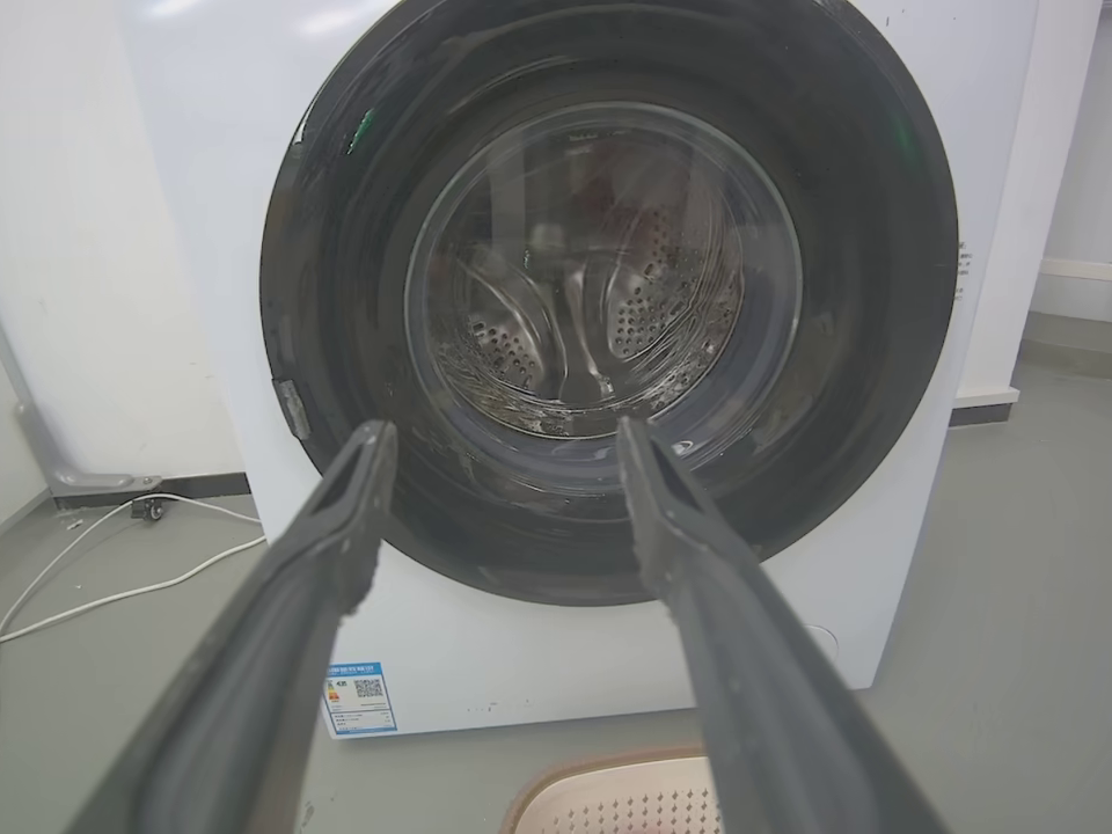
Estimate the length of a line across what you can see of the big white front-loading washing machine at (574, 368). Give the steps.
Real span ≈ 59.2 cm
Edges: (219, 368), (959, 368)
Apparent span = 959 - 219 = 740 px
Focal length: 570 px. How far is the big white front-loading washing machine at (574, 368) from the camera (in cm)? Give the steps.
Distance from the camera = focal length × real span / apparent span = 570 × 59.2 / 740 = 45.6 cm
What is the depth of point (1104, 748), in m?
0.555
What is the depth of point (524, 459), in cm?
50.2
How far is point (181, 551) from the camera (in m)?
1.012
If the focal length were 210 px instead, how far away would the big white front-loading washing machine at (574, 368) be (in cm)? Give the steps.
Distance from the camera = focal length × real span / apparent span = 210 × 59.2 / 740 = 16.8 cm
